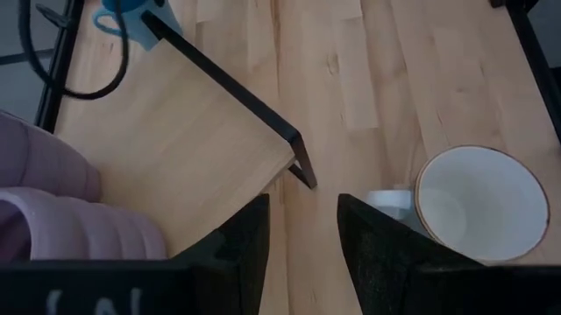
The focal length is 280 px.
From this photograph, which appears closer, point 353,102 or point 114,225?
point 114,225

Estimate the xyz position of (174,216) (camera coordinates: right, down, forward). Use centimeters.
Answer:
(-8.7, 4.6, 23.0)

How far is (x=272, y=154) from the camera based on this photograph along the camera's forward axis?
0.232 m

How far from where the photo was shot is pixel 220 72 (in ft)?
0.747

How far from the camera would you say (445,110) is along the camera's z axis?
0.371 metres

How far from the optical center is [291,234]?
0.354 meters

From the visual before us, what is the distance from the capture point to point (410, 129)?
0.371 meters

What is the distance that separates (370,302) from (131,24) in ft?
1.033

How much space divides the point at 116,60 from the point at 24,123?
36.3cm

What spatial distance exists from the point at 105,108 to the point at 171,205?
13.0cm

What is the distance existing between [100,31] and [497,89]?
25.97 inches

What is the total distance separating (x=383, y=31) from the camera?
1.389 ft

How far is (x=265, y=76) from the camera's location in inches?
17.07

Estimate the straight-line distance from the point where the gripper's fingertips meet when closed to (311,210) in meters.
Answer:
0.255

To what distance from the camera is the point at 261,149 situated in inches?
9.25

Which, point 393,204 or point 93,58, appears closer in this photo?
point 393,204

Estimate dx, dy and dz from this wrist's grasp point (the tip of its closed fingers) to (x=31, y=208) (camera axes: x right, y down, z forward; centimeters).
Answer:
(-13.2, 0.4, 2.7)

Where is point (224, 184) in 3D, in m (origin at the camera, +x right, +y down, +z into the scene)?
(-0.047, 0.019, 0.231)

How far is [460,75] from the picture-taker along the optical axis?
0.383m

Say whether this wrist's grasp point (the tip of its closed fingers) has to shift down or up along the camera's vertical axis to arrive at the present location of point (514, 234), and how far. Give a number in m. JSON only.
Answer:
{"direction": "down", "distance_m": 0.038}

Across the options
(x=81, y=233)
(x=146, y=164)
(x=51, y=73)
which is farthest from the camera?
(x=51, y=73)

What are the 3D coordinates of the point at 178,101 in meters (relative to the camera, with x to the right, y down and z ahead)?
(-0.098, -0.055, 0.265)

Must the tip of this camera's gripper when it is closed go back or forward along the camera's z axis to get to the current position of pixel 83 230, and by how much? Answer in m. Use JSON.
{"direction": "forward", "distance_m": 0.045}

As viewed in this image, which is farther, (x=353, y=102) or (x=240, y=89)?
(x=353, y=102)

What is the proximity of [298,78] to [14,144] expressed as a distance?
1.094 feet

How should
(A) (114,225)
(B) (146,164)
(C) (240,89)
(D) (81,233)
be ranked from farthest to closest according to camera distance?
1. (B) (146,164)
2. (C) (240,89)
3. (A) (114,225)
4. (D) (81,233)

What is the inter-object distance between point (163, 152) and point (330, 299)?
0.797 feet
